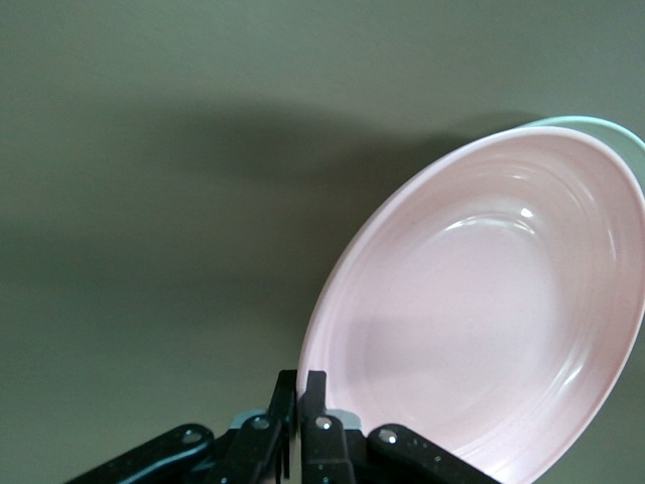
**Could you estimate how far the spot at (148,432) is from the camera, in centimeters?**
It's roughly 31.1 cm from the lens.

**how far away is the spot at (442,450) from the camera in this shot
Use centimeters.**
The camera is 10.4 cm from the spot at (442,450).

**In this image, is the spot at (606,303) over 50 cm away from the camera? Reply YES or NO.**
NO

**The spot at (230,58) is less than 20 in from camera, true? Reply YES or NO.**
YES

